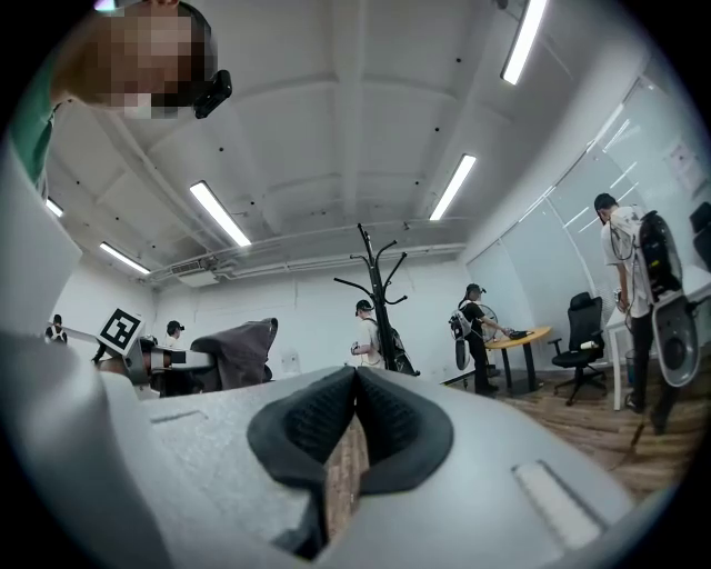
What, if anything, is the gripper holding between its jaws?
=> Nothing.
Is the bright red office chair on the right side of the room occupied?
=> The chair is black, and unoccupied.
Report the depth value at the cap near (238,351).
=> Roughly 0.8 ft from the viewpoint.
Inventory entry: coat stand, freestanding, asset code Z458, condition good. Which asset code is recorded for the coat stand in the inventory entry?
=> The recorded asset code is Z458.
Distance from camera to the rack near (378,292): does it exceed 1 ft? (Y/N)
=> Y
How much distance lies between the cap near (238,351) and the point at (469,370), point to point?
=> About 13.8 ft apart.
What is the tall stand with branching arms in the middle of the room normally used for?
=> It is normally used for hanging coats, hats and similar items.
